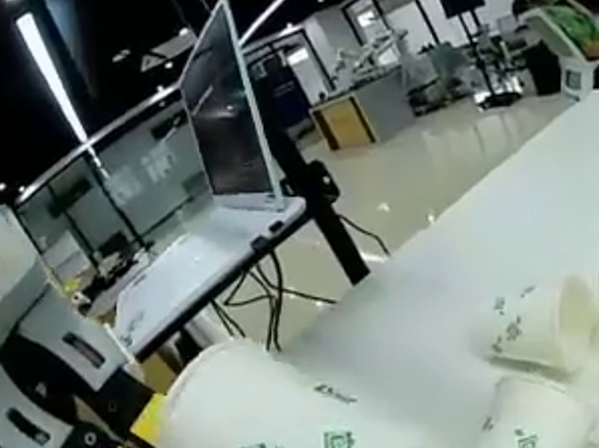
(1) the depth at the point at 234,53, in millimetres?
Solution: 411
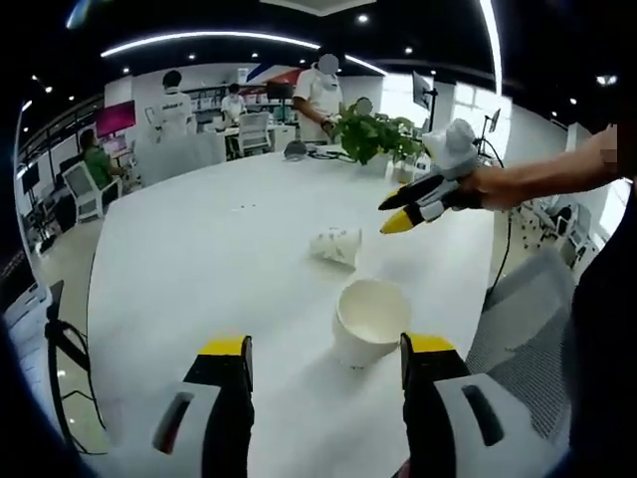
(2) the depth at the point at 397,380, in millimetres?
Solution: 205
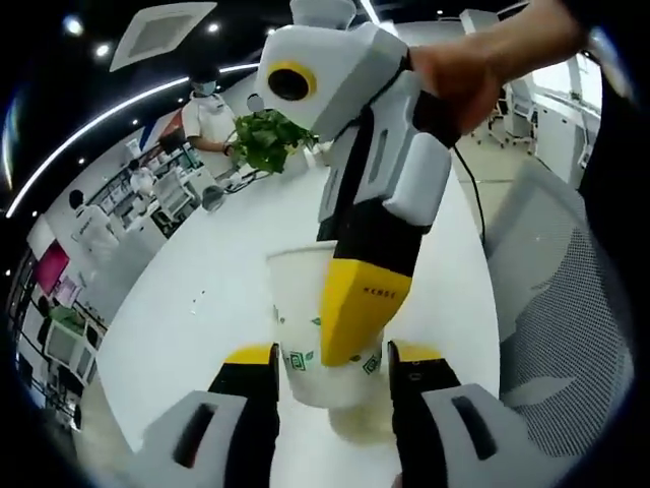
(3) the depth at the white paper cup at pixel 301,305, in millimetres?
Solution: 91
